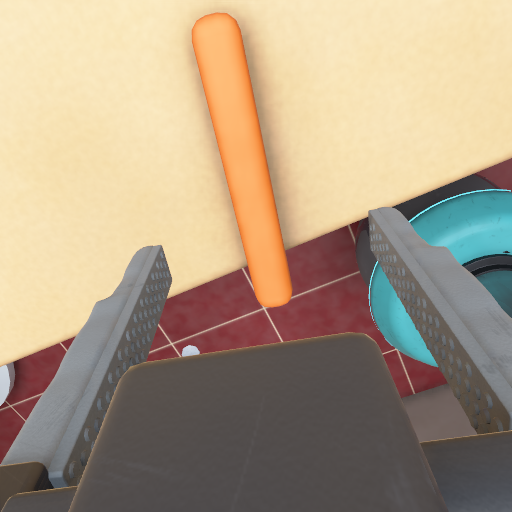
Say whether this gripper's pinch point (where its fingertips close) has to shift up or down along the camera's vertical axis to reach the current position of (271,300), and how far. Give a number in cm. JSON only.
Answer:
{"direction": "down", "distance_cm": 3.4}

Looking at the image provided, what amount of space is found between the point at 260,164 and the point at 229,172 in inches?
0.73

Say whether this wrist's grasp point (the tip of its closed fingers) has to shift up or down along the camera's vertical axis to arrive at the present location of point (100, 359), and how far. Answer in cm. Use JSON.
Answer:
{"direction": "down", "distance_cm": 3.0}

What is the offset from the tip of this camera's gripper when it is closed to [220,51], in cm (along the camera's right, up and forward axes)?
(-2.2, 9.9, 4.6)

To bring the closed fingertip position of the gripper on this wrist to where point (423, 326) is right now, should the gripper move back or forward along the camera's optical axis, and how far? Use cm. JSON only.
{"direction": "back", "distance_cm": 5.5}

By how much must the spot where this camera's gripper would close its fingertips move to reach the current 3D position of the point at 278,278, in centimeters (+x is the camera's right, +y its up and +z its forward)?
(1.0, -1.9, 10.7)

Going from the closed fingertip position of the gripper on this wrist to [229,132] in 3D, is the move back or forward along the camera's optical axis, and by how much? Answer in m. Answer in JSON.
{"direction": "forward", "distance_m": 0.064}

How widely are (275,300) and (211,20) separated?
6.58 inches

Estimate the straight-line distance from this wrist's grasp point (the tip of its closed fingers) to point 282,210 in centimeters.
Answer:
11.6

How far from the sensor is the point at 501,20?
231 millimetres

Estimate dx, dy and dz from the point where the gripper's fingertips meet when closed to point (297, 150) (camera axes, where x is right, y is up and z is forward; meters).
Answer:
(0.022, 0.062, 0.095)

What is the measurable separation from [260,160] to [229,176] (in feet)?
0.067

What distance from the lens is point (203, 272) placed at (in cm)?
30.2

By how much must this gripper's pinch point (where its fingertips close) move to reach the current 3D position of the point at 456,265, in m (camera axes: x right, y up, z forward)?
(0.051, -0.007, -0.052)

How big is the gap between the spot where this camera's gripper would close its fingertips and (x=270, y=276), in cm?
10.7

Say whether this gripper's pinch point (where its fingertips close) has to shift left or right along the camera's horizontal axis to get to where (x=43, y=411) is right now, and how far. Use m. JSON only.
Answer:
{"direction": "left", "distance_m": 0.051}

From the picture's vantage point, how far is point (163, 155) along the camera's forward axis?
26.4cm

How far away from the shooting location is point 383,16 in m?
0.230

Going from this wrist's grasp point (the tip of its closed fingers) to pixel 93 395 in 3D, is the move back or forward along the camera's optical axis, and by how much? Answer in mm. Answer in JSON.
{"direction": "back", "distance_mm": 73}

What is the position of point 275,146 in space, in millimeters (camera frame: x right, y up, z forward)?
(12, 68, 262)
